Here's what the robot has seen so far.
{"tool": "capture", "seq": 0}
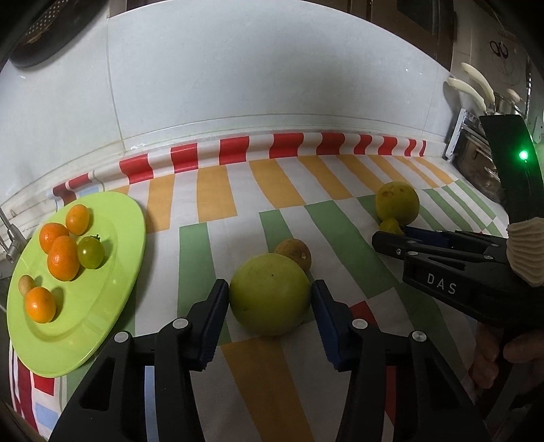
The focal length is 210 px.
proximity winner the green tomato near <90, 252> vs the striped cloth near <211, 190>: The green tomato.
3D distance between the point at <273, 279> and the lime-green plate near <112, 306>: 11.5 cm.
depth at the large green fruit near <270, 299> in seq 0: 9.9 cm.
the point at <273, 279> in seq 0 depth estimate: 10.2 cm.
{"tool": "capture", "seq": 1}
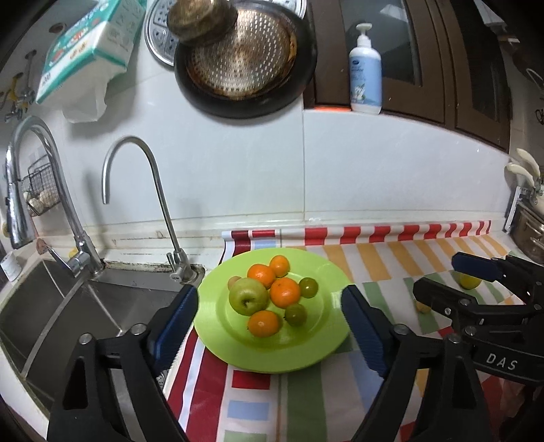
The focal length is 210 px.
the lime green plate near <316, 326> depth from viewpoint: 23.4 cm.
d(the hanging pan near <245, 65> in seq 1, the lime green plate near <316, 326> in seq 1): 36.4 cm.
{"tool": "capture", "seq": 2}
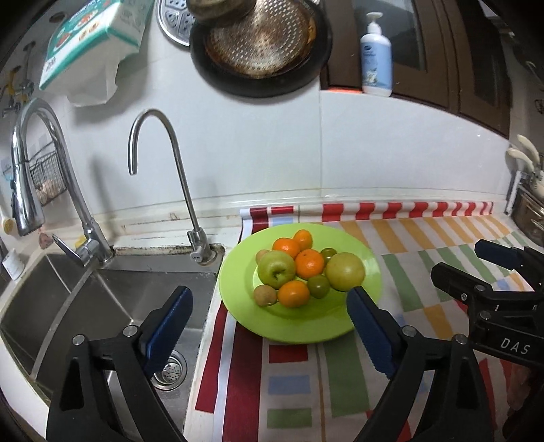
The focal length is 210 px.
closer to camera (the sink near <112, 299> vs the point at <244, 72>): The point at <244, 72>.
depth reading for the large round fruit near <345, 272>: 23.3 cm.
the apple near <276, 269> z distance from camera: 24.7 cm.
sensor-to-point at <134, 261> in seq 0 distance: 13.4 cm.
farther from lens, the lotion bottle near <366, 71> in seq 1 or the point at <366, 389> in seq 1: The lotion bottle near <366, 71> in seq 1.
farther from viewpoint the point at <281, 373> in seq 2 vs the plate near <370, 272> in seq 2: The plate near <370, 272> in seq 2.
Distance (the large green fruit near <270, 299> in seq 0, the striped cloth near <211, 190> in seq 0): 16.6 cm.
